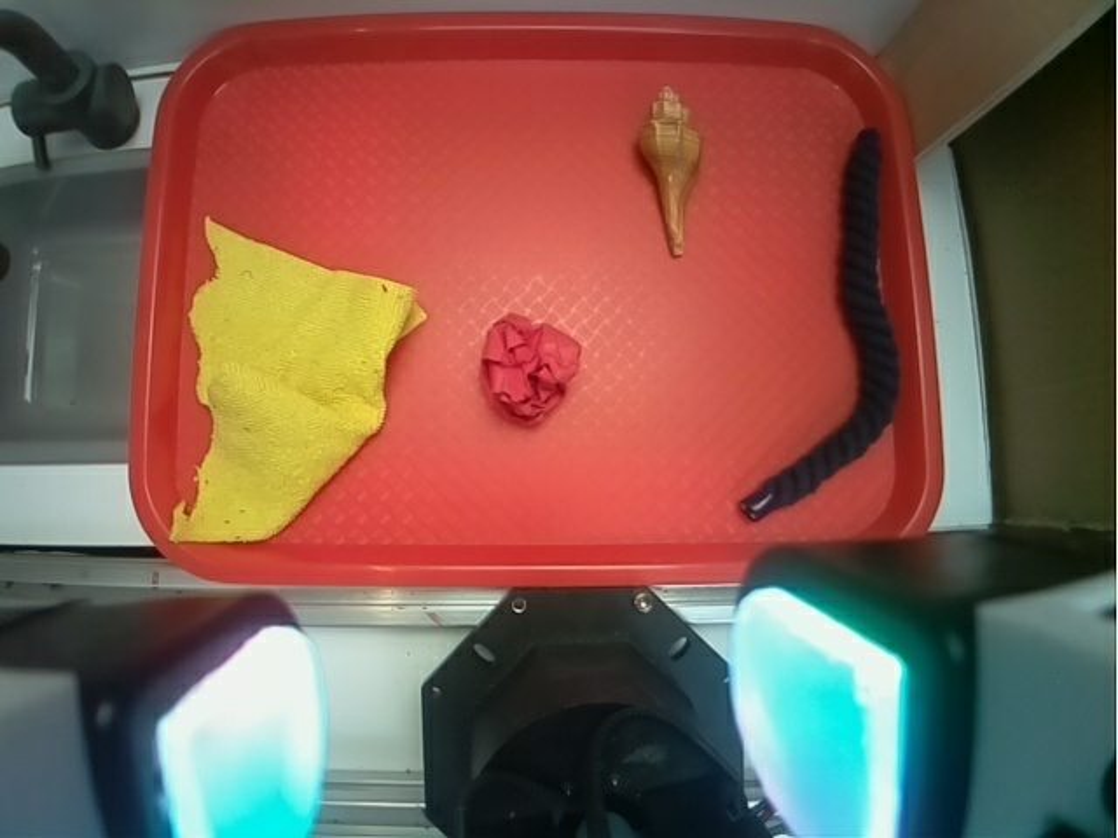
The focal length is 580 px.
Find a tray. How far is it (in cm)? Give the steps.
Location: (523, 561)
Edge pixels: (138, 300), (928, 300)
Span in the image = 928 − 138 = 790 px
Physical span ≈ 40.8 cm
Distance from the camera = focal length × physical span / span in the image = 580 × 40.8 / 790 = 30.0 cm
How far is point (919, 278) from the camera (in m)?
0.29
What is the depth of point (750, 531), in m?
0.29
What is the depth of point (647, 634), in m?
0.27
